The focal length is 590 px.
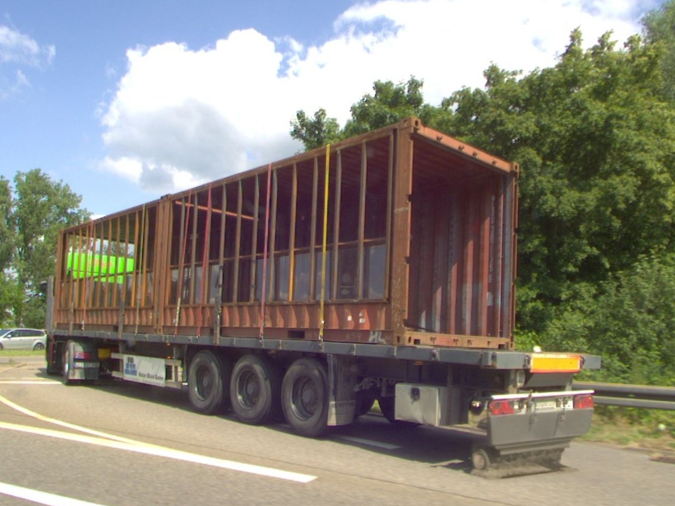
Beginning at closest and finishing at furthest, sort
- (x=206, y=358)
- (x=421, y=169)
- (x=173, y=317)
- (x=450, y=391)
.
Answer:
1. (x=450, y=391)
2. (x=421, y=169)
3. (x=206, y=358)
4. (x=173, y=317)

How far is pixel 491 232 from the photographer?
8.88 meters

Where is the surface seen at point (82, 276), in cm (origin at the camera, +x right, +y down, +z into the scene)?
(-624, 55, 1421)

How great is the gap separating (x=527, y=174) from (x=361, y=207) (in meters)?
3.24

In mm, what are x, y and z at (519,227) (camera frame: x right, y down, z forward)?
(2587, -346, 8605)

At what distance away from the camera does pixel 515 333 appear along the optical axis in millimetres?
8413

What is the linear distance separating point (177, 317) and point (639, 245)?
16.7 metres

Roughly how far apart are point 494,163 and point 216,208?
5.92 m

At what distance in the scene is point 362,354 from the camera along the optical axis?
7160 mm

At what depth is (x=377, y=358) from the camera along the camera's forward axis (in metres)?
7.16

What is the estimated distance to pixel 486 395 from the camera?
6.50 meters

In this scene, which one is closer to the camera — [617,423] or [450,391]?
[450,391]

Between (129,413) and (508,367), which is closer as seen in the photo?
(508,367)

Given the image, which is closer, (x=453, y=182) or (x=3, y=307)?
(x=453, y=182)

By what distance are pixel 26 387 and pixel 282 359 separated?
24.1ft

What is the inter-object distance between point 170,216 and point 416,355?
20.9 ft

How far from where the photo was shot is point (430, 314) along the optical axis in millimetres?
9466

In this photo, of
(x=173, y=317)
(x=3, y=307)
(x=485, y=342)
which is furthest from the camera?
(x=3, y=307)

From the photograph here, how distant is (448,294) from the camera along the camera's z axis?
9.29 metres

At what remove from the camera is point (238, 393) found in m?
8.91

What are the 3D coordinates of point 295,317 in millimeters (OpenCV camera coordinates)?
(-589, 873, 8252)

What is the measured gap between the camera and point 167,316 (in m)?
10.8

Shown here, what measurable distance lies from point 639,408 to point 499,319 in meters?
2.22
